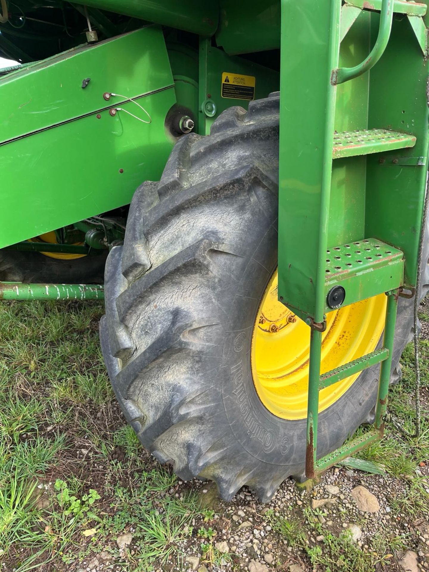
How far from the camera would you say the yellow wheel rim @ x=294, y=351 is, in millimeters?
It's about 3745 mm away.
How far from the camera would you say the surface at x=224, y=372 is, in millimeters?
It's about 2904 mm away.
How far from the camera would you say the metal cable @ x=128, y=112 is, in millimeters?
It's about 3429 mm away.
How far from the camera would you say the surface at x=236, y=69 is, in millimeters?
It's about 3881 mm away.
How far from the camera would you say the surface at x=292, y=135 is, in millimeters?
It's about 2589 mm away.
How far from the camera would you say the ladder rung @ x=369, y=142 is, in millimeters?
It's about 2635 mm away.
